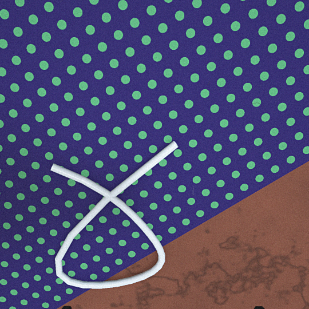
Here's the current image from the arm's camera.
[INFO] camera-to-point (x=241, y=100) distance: 21.7 cm
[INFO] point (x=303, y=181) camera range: 23.8 cm
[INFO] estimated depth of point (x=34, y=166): 22.6 cm
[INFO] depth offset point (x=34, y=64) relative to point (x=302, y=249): -5.2 cm
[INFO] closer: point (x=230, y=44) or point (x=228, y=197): point (x=230, y=44)
